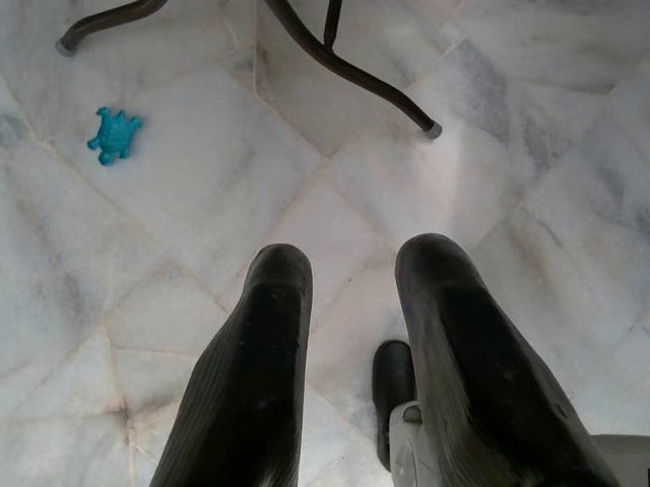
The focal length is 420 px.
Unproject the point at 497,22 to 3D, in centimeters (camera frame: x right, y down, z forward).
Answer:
(31.1, -40.6, 74.5)

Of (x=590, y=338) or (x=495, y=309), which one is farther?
(x=590, y=338)

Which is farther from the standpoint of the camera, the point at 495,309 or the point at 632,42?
the point at 632,42

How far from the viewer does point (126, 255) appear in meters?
0.653

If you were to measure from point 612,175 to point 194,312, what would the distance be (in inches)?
29.54

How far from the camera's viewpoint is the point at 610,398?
66.7 cm

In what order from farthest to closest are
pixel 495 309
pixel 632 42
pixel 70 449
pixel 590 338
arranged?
pixel 632 42
pixel 590 338
pixel 70 449
pixel 495 309

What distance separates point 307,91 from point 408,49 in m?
0.198

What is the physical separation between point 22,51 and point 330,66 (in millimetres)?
533

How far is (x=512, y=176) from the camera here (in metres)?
0.702

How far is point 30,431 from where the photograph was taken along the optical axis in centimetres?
62.0

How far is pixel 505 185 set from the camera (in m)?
0.700

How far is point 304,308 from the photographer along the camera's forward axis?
0.287 feet

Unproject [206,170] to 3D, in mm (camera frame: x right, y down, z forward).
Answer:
(-199, -119, 673)

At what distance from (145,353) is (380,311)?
37.6cm

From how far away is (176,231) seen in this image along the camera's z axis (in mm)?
660

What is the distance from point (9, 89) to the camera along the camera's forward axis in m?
0.670
